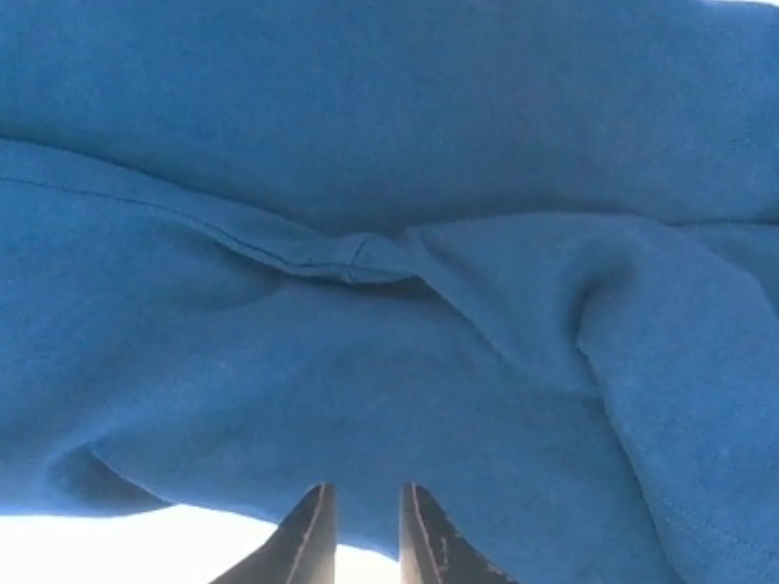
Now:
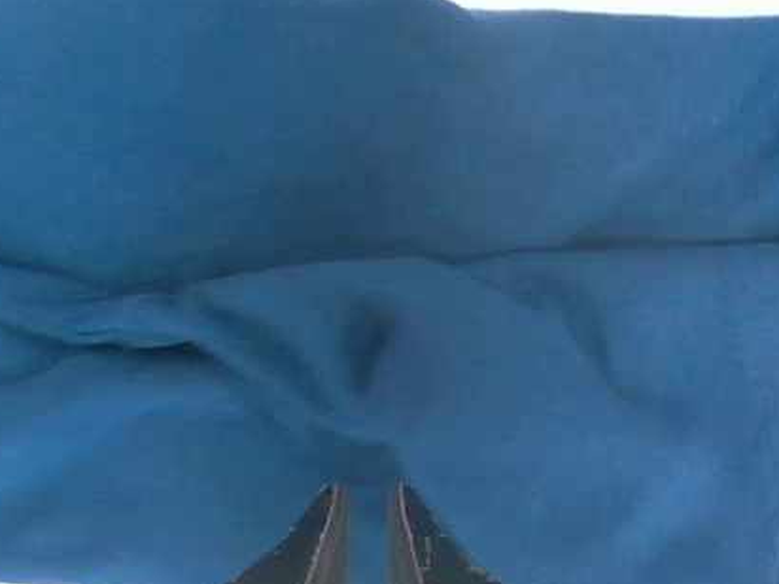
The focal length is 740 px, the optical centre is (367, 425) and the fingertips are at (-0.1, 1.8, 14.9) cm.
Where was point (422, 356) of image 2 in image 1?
[631, 308]
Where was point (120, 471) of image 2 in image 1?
[320, 398]
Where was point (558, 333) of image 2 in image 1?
[756, 296]
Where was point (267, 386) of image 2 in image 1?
[477, 326]
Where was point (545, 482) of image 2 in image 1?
[735, 430]
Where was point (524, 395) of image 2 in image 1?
[721, 352]
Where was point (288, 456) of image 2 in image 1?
[479, 396]
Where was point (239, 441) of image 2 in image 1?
[436, 377]
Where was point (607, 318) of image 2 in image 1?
out of view
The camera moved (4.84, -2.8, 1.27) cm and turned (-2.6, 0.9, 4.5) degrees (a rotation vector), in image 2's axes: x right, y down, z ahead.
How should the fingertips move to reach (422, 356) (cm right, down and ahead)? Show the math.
Match in image 1: (631, 308)
Lens distortion: small
With the camera's turn undone = (631, 308) rotated by (2.6, -0.9, -4.5) degrees = (609, 254)
Shift in x = 609 - 422 = 187 px
Pixels from centre = 609 - 367 = 242 px
Depth = (focal length · move right - pixels from centre · move ahead) / shift = (740 · 4.84 - 242 · 1.27) / 187 = (3581.6 - 307.34) / 187 = 3274.26 / 187 = 17.5 cm
Right of the camera = (x - centre x) · depth / focal length = (422 - 367) · 17.5 / 740 = 1.3 cm
Down from the camera = (y - centre y) · depth / focal length = (356 - 425) · 17.5 / 740 = -1.6 cm
Offset = (right, down, depth) - fingertips = (1.3, -1.6, 17.5) - (-0.1, 1.8, 14.9) = (1.4, -3.4, 2.6) cm
Is that point where the fingertips would close? no
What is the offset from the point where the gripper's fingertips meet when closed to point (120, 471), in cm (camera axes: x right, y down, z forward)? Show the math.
Match in image 1: (320, 398)
Lens distortion: small
With the camera's turn undone = (320, 398) rotated by (2.6, -0.9, -4.5) degrees = (305, 369)
Shift in x = 305 - 120 = 185 px
Pixels from centre = 305 - 367 = -62 px
Depth = (focal length · move right - pixels from centre · move ahead) / shift = (740 · 4.84 - (-62) · 1.27) / 185 = (3581.6 - (-78.74)) / 185 = 3660.34 / 185 = 19.8 cm
Right of the camera = (x - centre x) · depth / focal length = (120 - 367) · 19.8 / 740 = -6.6 cm
Down from the camera = (y - centre y) · depth / focal length = (471 - 425) · 19.8 / 740 = 1.2 cm
Offset = (right, down, depth) - fingertips = (-6.6, 1.2, 19.8) - (-0.1, 1.8, 14.9) = (-6.5, -0.6, 4.9) cm
Is that point where the fingertips would close? no
